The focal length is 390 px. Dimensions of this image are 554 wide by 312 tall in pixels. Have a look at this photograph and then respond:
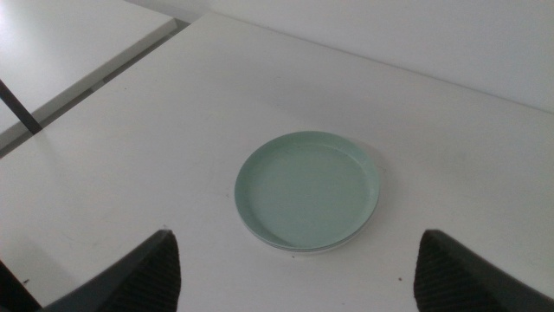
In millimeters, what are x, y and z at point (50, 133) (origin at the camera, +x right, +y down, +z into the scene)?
(-387, -37, 673)

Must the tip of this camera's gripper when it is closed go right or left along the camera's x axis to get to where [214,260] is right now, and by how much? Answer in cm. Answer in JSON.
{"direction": "left", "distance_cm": 8.3}

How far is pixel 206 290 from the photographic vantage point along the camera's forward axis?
454 mm

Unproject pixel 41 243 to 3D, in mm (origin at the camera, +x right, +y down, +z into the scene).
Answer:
(-317, 118, 530)

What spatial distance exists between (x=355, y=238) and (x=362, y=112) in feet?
0.706

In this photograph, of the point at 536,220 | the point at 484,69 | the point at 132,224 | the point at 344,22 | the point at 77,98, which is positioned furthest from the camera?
the point at 77,98

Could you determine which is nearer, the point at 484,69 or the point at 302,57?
the point at 484,69

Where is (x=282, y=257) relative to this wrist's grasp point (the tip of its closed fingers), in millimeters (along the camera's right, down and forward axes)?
(0, 91, 350)

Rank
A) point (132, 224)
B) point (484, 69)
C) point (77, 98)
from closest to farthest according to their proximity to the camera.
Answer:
point (132, 224)
point (484, 69)
point (77, 98)

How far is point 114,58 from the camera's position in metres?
0.807

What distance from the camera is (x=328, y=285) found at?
44.0cm

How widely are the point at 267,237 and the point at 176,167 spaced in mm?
195

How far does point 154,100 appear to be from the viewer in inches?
27.23

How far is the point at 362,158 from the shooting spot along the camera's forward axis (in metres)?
0.537

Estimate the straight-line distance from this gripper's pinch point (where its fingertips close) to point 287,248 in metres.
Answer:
0.348

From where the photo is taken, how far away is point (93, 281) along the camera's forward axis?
0.283 ft

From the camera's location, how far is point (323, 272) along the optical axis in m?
0.451

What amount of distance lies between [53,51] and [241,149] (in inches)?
21.51

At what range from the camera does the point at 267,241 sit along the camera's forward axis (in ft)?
1.522

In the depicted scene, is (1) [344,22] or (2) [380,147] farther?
(1) [344,22]

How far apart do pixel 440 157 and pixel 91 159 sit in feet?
1.705

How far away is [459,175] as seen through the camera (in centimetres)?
51.2

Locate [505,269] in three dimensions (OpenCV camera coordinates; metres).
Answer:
(0.250, 0.126, 0.432)

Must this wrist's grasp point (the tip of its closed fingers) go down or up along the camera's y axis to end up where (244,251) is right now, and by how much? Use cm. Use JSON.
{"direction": "down", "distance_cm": 8.6}

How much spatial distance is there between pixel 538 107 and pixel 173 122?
0.555m

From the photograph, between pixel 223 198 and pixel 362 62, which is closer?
pixel 223 198

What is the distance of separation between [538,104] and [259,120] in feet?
1.343
